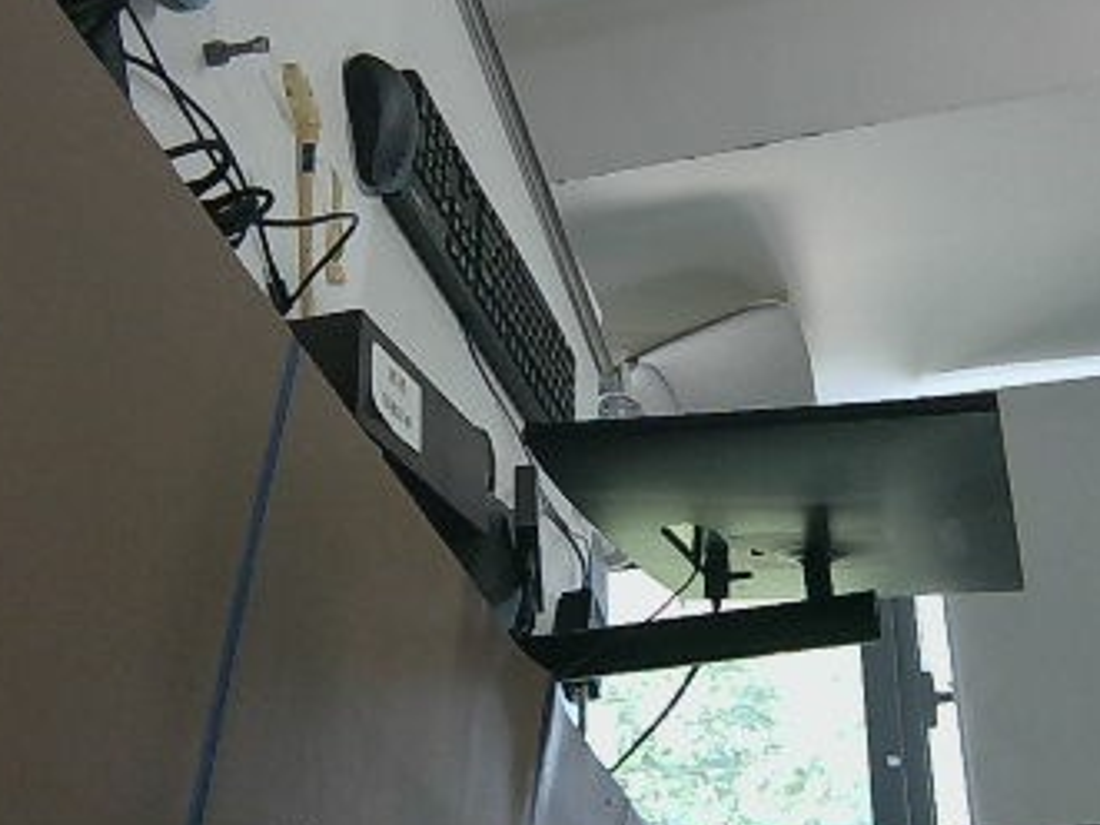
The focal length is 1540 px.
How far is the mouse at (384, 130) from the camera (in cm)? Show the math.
Physical span: about 10.0 cm
Edge pixels: (373, 58), (394, 189)
Span in pixels = sqrt((394 - 373)^2 + (189 - 58)^2) = 133 px
Depth = focal length * physical span / span in pixels = 1540 * 10.0 / 133 = 115.8 cm
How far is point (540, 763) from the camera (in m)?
1.085
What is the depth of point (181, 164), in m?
0.931
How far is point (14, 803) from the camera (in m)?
0.546
